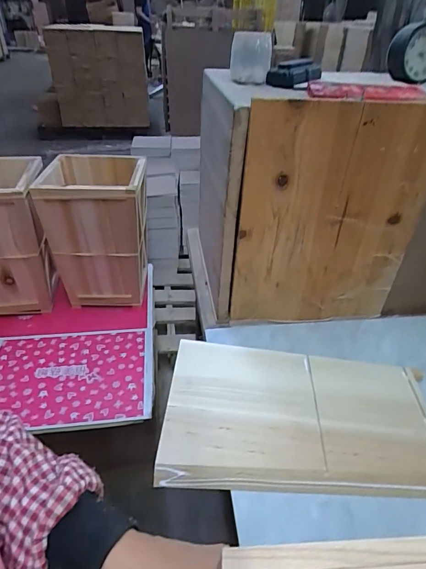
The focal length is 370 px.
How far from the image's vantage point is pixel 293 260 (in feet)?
1.96

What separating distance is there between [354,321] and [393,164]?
0.934 ft

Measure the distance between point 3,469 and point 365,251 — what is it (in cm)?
55.5

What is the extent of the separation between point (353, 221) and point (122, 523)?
49.1 centimetres

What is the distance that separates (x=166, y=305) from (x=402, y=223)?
3.899 feet

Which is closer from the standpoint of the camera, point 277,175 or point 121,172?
point 277,175

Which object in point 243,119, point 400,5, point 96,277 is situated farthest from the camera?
point 400,5

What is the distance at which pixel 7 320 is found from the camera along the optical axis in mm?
1039

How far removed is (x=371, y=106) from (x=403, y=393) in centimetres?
39.5

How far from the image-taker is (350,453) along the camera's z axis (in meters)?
0.46

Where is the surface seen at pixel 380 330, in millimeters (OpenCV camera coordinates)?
(299, 81, 656)

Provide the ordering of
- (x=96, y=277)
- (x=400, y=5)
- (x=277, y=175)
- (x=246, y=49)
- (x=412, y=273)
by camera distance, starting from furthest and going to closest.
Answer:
(x=400, y=5)
(x=96, y=277)
(x=412, y=273)
(x=246, y=49)
(x=277, y=175)

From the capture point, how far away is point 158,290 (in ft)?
5.61

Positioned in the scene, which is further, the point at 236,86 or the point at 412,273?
the point at 412,273

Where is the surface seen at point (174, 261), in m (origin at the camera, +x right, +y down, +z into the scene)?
(-0.185, -0.108, 1.755)

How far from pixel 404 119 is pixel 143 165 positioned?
672 mm

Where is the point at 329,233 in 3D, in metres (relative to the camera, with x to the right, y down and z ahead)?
(0.182, -0.079, 0.574)

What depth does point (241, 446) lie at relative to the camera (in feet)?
1.49

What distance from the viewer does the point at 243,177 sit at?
0.51 metres

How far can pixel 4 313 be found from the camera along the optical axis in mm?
1030

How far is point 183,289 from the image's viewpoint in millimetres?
1727

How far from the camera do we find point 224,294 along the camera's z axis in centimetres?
64.2

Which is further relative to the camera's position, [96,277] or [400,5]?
[400,5]
